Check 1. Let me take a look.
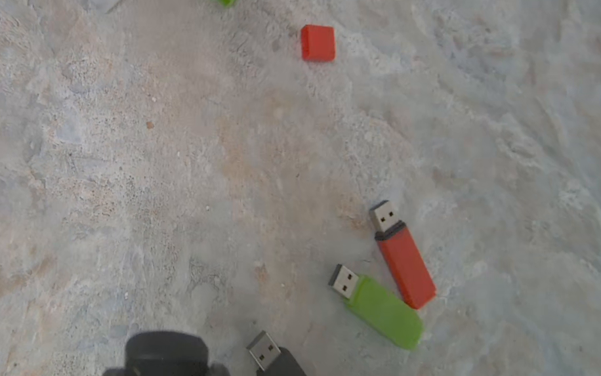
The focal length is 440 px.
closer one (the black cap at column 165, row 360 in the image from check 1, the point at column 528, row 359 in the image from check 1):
black cap at column 165, row 360 in the image from check 1
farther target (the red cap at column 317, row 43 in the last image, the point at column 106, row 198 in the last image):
red cap at column 317, row 43 in the last image
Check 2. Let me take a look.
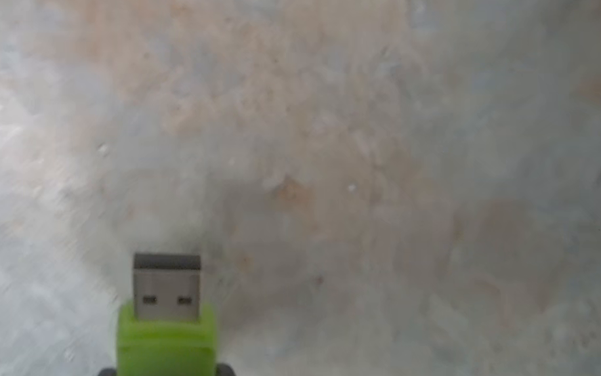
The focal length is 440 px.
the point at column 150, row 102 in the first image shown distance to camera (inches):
8.0
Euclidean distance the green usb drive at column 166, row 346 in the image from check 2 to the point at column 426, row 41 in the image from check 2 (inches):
2.9
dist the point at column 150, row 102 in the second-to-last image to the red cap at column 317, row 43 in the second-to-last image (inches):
3.8
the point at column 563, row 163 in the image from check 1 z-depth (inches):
13.6
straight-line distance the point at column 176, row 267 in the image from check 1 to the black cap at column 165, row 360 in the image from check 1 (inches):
4.9
